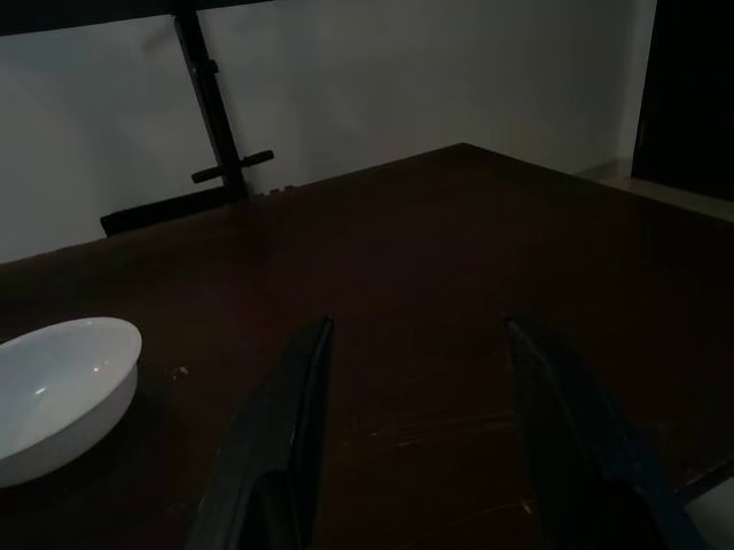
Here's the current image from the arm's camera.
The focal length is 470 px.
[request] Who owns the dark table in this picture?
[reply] The photo can't tell us who owns the table.
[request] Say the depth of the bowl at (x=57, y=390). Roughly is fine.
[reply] 335 millimetres
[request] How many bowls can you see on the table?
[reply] There is one bowl on the table.
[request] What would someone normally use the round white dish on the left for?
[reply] It is normally used for holding or serving food.
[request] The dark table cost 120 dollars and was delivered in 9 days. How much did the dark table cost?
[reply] 120 dollars
